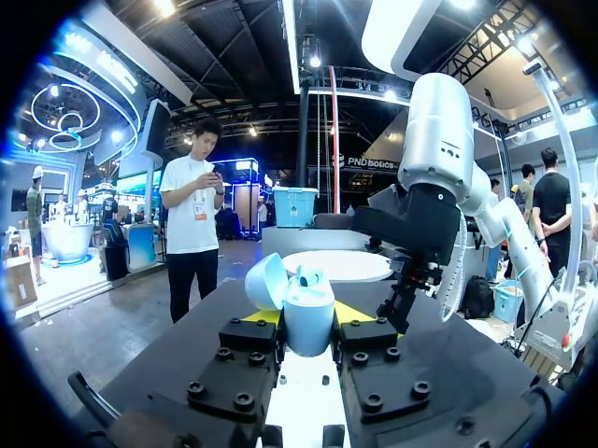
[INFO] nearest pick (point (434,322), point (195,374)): point (195,374)
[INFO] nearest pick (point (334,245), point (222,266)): point (334,245)
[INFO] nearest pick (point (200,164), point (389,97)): point (200,164)
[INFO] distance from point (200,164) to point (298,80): 259 cm
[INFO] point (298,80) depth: 257 cm
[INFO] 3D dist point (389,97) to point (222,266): 412 cm
